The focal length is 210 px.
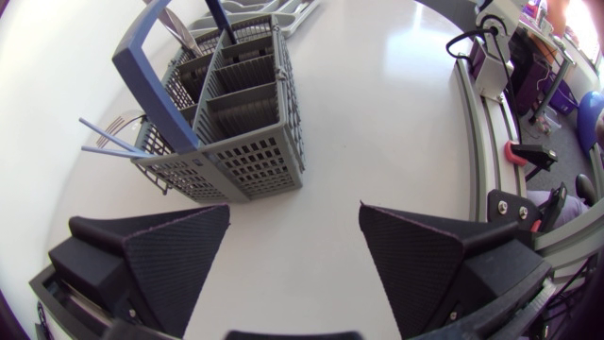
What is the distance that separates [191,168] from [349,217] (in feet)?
0.541

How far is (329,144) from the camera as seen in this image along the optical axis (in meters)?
0.269

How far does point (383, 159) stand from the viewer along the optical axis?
0.244m

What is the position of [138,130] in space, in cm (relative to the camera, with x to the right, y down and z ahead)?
(-33.3, -5.0, 37.2)

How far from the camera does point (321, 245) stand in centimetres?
20.7

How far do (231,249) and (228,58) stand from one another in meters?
0.236

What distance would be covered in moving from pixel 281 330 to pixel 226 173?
0.556 ft

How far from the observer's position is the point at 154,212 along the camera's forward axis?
261 millimetres

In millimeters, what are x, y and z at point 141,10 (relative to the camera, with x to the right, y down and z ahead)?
(-527, -497, 474)

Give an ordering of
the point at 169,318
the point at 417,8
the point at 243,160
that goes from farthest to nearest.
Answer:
1. the point at 417,8
2. the point at 243,160
3. the point at 169,318

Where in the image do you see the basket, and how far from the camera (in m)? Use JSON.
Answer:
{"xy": [231, 108], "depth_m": 0.199}

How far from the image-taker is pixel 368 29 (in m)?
0.405

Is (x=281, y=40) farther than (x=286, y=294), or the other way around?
(x=281, y=40)

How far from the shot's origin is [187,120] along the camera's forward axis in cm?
20.3

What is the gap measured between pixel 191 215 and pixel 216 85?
0.179 meters

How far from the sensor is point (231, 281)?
0.199 m

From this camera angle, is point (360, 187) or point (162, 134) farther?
point (360, 187)

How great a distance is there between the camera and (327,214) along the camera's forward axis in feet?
0.731
